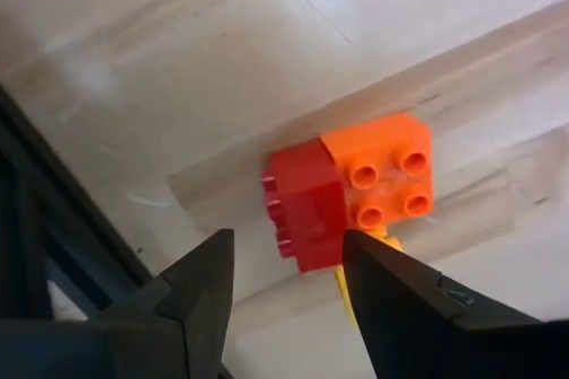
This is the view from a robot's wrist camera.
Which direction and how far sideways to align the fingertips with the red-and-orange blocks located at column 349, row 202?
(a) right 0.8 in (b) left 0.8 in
a
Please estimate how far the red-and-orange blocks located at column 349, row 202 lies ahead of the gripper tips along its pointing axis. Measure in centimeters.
1.6 cm.
